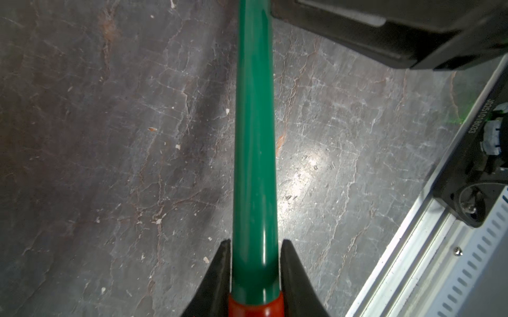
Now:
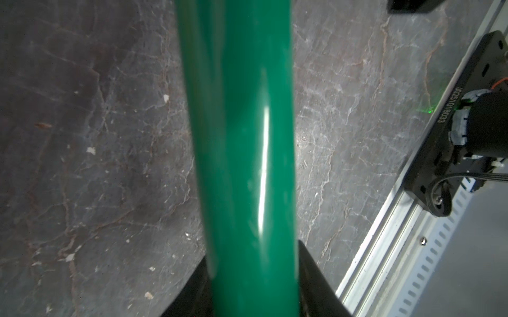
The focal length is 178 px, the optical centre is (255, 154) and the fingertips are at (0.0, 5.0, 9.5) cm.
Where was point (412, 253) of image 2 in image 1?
[445, 263]
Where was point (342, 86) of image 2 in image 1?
[366, 100]
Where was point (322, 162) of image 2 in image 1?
[348, 164]
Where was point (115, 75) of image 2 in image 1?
[196, 96]
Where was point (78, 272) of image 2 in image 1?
[163, 233]
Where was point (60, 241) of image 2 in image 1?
[154, 209]
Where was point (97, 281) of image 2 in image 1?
[173, 242]
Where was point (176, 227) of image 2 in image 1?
[229, 208]
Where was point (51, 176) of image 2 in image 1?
[153, 163]
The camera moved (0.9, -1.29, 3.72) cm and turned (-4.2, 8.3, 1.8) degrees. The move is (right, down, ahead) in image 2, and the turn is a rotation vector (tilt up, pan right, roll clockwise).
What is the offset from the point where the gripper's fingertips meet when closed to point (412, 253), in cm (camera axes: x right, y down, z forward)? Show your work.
Match in image 1: (445, 263)
Lens distortion: small
Without the rotation = (445, 263) rotated by (4.2, -8.3, -1.8) degrees = (394, 229)
Parallax in y = 229 − 253 = -24 px
Pixels from centre = 229 − 154 = 75 px
Depth = (focal length × move down − pixels from centre × move ahead) / parallax = (178 × (-1.29) − 75 × 3.72) / (-24) = (-229.62 − 279) / (-24) = -508.62 / (-24) = 21.2 cm
Right of the camera ≈ 18.8 cm
Down from the camera ≈ 11.1 cm
Offset = (right, down, depth) − fingertips = (18.8, 11.1, 21.2) − (0.0, 5.0, 9.5) = (18.8, 6.1, 11.7) cm
Would the fingertips close on that exact spot? no
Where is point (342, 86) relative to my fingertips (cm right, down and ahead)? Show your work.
Match in image 1: (366, 100)
Lens distortion: small
Without the rotation = (366, 100) rotated by (4.2, -8.3, -1.8) degrees = (333, 87)
Parallax in x = 333 − 342 = -9 px, too small to triangulate
Estimated depth ≈ 15.6 cm
Right of the camera ≈ 7.7 cm
Down from the camera ≈ -5.6 cm
Offset = (right, down, depth) − fingertips = (7.7, -5.6, 15.6) − (0.0, 5.0, 9.5) = (7.7, -10.6, 6.1) cm
Would the fingertips close on that exact spot? no
